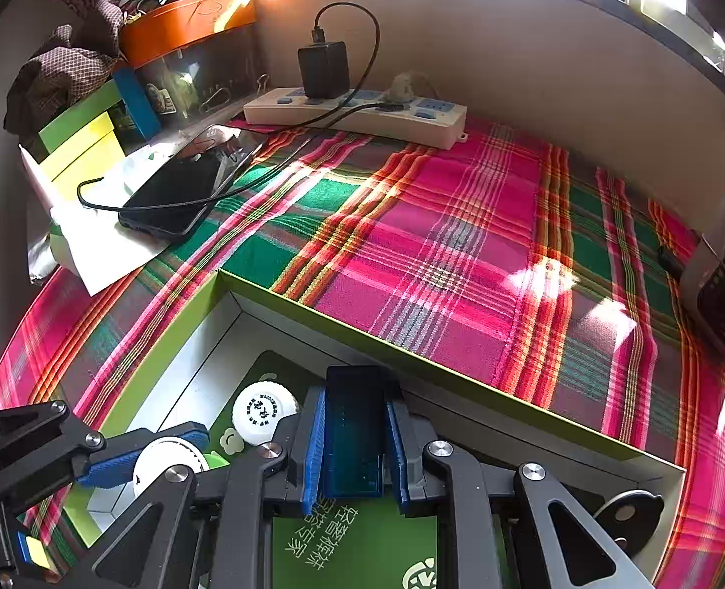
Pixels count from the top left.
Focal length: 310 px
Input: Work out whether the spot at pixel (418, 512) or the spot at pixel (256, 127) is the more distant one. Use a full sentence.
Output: Measured from the camera, the farther of the spot at pixel (418, 512) and the spot at pixel (256, 127) is the spot at pixel (256, 127).
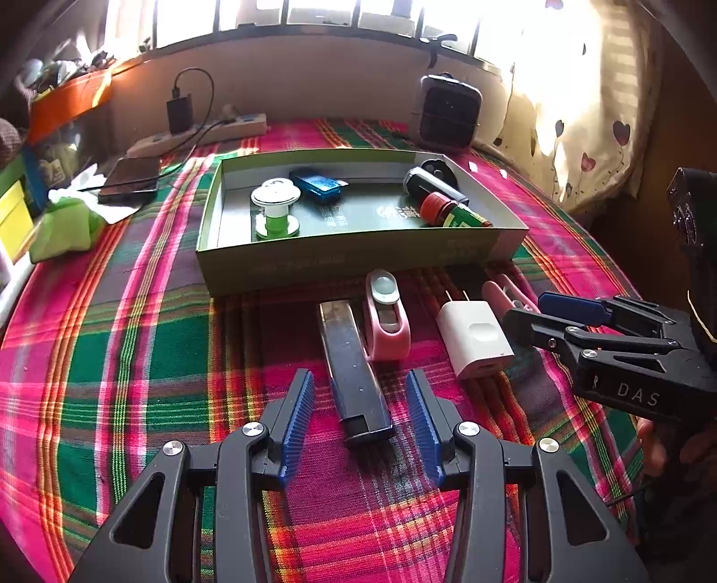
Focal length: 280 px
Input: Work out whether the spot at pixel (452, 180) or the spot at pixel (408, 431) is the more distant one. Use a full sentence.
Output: Measured from the camera, the farther of the spot at pixel (452, 180) and the spot at pixel (408, 431) is the spot at pixel (452, 180).
